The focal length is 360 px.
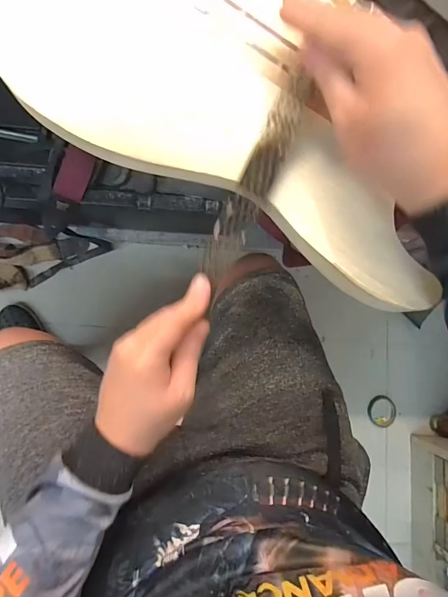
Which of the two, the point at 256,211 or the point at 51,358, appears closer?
the point at 256,211

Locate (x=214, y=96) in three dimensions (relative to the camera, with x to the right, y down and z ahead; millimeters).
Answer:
(-8, -181, 320)

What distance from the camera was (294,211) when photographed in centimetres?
30.8

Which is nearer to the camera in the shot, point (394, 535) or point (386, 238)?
point (386, 238)

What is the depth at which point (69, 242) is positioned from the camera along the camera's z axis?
1.020 m

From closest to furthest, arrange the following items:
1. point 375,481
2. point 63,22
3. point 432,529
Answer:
point 63,22, point 432,529, point 375,481

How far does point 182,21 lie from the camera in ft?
1.001

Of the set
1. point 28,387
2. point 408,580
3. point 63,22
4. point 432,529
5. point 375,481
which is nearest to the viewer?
point 408,580

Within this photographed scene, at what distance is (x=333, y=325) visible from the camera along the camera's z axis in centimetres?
123.8

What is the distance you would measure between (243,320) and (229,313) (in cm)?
3.0

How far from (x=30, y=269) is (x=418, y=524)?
1.363m

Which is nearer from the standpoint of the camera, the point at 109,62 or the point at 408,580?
the point at 408,580

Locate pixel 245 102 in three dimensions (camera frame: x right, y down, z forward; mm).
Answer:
(20, -176, 320)

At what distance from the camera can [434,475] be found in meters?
0.999

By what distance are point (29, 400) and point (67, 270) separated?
64.8 centimetres

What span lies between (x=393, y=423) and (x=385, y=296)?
988mm

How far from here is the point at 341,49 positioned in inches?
9.21

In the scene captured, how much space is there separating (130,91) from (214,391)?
0.388 meters

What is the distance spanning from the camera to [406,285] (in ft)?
1.020

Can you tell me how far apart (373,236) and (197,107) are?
195mm

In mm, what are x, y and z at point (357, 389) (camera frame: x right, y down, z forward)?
(448, 308, 1197)

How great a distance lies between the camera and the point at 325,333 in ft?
4.108

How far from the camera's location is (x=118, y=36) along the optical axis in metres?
0.303
